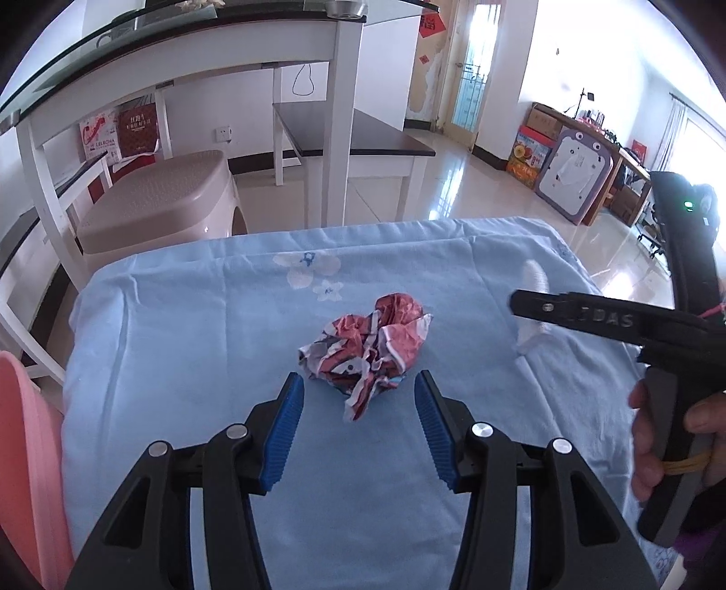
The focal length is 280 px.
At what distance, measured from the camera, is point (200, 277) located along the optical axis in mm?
182

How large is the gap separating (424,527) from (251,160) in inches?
69.81

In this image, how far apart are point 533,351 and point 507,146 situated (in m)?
2.524

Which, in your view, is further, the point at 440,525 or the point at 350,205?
the point at 350,205

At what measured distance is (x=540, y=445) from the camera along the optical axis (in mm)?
138

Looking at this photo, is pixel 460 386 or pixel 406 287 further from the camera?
pixel 406 287

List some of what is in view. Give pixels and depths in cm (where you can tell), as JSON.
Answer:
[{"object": "blue cloth", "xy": [181, 345], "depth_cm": 15.6}, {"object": "bag", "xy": [99, 136]}, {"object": "pink bin", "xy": [22, 453]}, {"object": "crumpled red wrapper", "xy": [367, 350], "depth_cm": 13.9}]

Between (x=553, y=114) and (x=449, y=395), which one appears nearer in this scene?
(x=449, y=395)

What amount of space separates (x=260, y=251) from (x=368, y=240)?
0.087 meters

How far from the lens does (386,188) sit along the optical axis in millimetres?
1469

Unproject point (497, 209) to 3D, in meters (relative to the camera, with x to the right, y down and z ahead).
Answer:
(0.856, -0.615, 1.532)

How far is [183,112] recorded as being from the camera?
1.009 metres

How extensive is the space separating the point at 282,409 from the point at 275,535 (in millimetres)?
76

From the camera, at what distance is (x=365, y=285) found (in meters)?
0.207

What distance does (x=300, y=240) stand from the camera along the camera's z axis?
0.214 metres

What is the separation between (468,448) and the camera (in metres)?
0.070

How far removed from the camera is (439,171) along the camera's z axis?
5.926 feet

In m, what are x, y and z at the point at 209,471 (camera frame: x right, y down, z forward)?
(-0.039, 0.042, 0.055)
